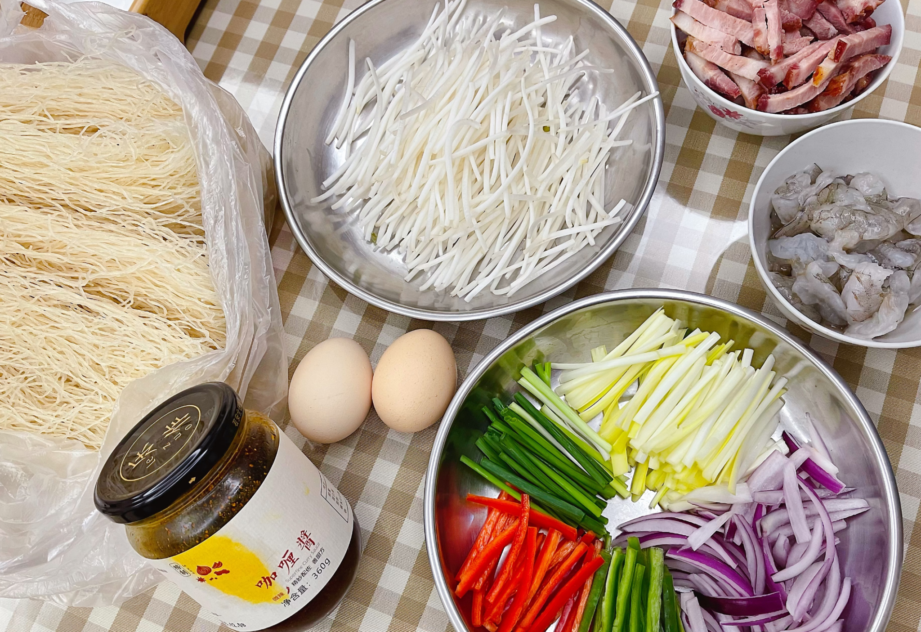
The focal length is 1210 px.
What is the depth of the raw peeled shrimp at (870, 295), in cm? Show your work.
Edges: (876, 263), (852, 320)
Physical span ~ 3.0 cm
Span in pixels = sqrt((876 - 852)**2 + (320 - 263)**2) = 62 px
Depth = focal length * physical span / span in pixels = 1210 * 3.0 / 62 = 58.5 cm
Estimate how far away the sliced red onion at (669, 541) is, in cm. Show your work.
Edges: (613, 540), (735, 563)
Physical span ~ 6.3 cm
Span in pixels = sqrt((735 - 613)**2 + (563 - 540)**2) = 124 px
Depth = focal length * physical span / span in pixels = 1210 * 6.3 / 124 = 61.5 cm
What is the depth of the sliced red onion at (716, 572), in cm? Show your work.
Edges: (669, 549), (754, 593)
Physical span ~ 4.8 cm
Span in pixels = sqrt((754 - 669)**2 + (593 - 549)**2) = 96 px
Depth = focal length * physical span / span in pixels = 1210 * 4.8 / 96 = 60.5 cm
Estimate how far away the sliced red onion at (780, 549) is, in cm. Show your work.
Edges: (786, 525), (779, 567)
Physical span ~ 2.1 cm
Span in pixels = sqrt((786 - 779)**2 + (567 - 525)**2) = 43 px
Depth = focal length * physical span / span in pixels = 1210 * 2.1 / 43 = 59.1 cm
